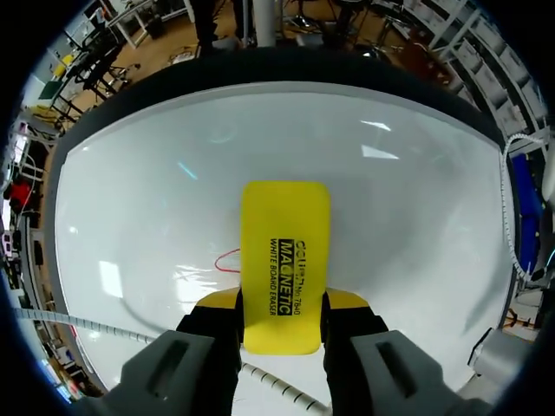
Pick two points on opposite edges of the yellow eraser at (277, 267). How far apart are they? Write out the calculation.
True span ≈ 4.4 cm
Edge pixels: (241, 267), (326, 267)
Apparent span = 326 - 241 = 85 px
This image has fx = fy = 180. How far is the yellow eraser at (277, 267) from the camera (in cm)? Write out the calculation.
Distance = focal length × true span / apparent span = 180 × 4.4 / 85 = 9.3 cm
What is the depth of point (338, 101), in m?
0.136
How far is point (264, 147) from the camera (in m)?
0.131
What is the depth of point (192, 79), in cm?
14.3
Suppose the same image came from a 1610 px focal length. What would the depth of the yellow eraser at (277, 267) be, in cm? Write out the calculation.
Distance = focal length × true span / apparent span = 1610 × 4.4 / 85 = 83.3 cm
